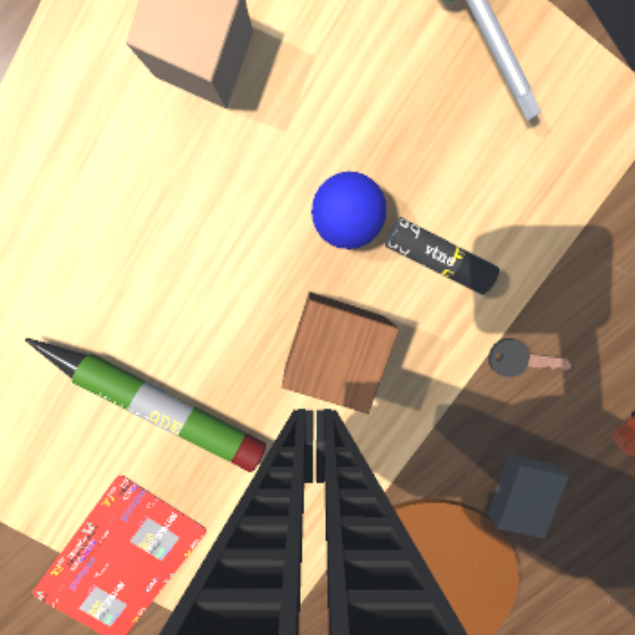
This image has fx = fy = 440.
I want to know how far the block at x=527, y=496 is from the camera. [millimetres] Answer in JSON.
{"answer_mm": 216}
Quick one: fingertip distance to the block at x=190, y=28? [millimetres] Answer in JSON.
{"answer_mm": 144}
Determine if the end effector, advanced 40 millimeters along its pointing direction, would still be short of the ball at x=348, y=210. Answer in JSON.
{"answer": true}
